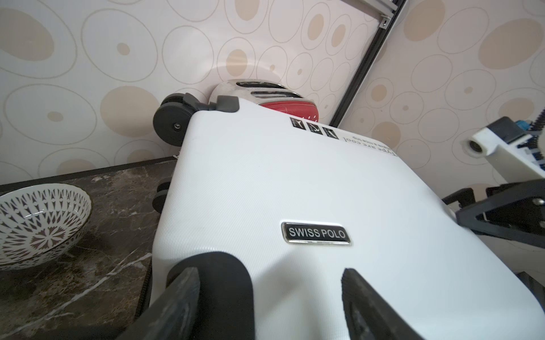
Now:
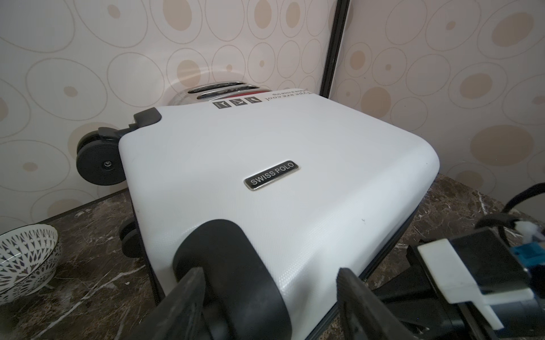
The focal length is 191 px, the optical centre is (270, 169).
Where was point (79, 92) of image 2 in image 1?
[131, 52]
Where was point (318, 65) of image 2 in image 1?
[342, 86]
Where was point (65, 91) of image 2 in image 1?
[119, 47]
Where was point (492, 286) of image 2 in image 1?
out of view
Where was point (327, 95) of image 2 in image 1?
[341, 115]
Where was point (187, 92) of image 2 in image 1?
[236, 83]
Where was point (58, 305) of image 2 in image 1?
[81, 276]
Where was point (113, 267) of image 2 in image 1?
[140, 245]
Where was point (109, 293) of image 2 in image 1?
[138, 272]
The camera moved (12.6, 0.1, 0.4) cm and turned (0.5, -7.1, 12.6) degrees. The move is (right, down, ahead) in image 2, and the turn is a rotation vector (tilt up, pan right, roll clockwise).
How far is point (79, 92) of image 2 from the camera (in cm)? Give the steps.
Same point in image 1: (131, 52)
Lens distortion: small, but non-square pixels can throw off triangulation
Depth by eye ≈ 35.9 cm
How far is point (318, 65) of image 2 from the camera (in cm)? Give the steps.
Same point in image 1: (342, 86)
Lens distortion: small, but non-square pixels can throw off triangulation
Depth by eye ≈ 73.5 cm
